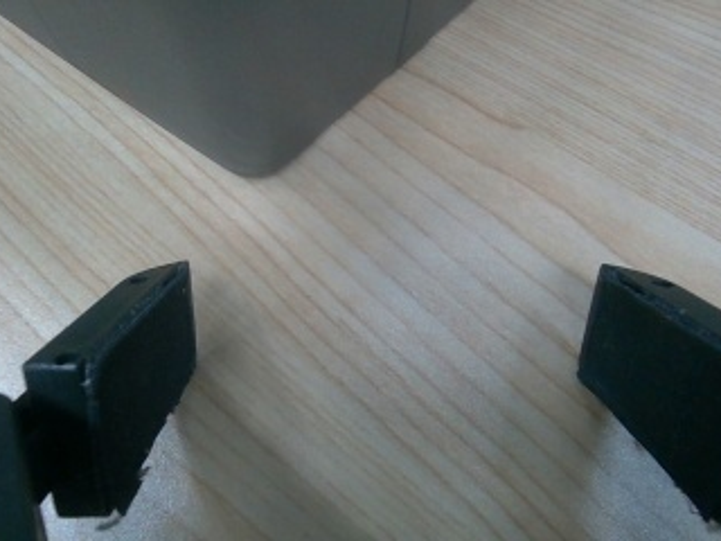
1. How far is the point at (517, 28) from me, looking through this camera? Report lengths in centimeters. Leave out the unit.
19.0
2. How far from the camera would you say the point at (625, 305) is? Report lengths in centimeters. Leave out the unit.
9.1
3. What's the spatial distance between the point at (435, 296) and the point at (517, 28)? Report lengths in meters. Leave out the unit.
0.118
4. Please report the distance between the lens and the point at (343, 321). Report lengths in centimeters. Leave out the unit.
13.9
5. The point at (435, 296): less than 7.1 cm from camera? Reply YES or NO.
NO
